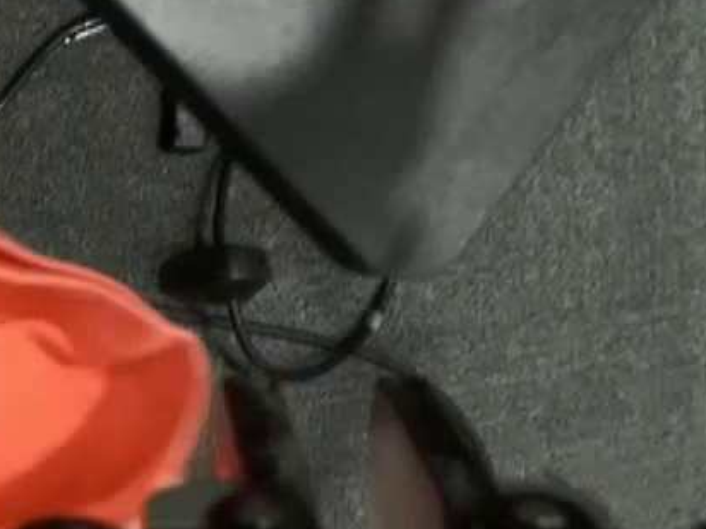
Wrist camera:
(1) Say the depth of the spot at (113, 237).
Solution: approximately 110.5 centimeters
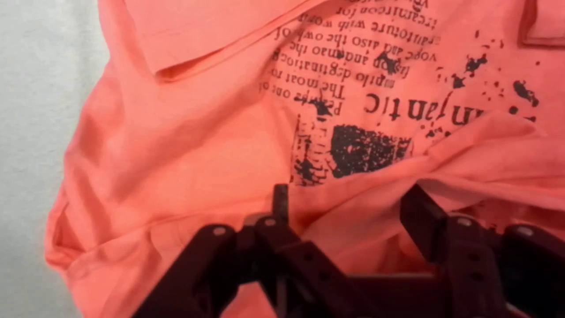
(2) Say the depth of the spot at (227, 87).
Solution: approximately 17.3 centimeters
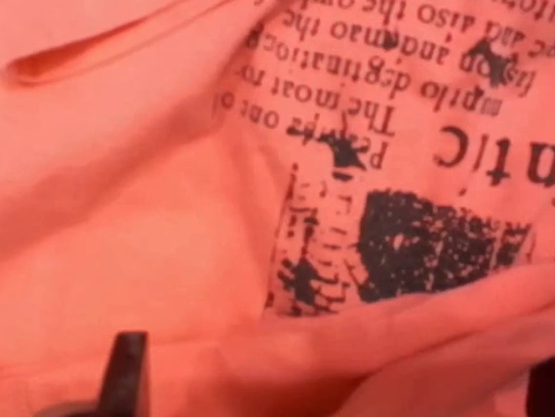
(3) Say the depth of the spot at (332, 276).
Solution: approximately 19.8 centimeters
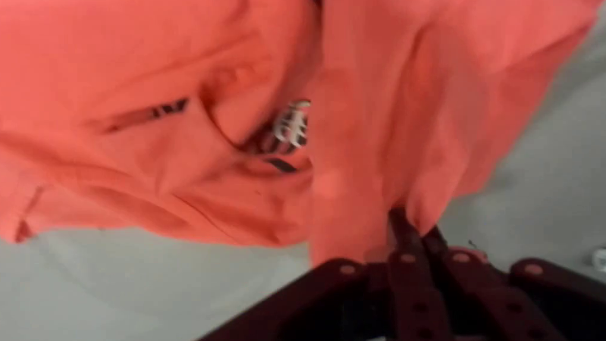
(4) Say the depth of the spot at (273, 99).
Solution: approximately 26.9 centimeters
